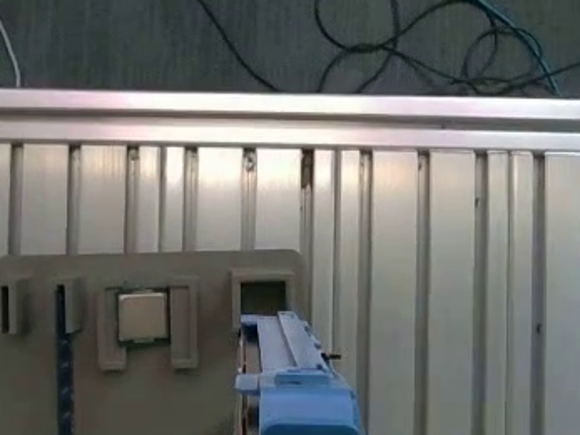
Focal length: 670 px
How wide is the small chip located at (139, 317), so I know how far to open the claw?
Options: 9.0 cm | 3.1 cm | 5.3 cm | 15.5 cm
3.1 cm
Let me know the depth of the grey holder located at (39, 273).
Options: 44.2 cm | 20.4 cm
44.2 cm
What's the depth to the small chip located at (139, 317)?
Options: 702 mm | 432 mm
432 mm
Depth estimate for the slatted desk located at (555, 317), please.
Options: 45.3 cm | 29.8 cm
45.3 cm
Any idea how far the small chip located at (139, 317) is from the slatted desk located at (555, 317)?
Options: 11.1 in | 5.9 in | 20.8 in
11.1 in
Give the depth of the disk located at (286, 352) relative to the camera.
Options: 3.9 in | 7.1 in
7.1 in
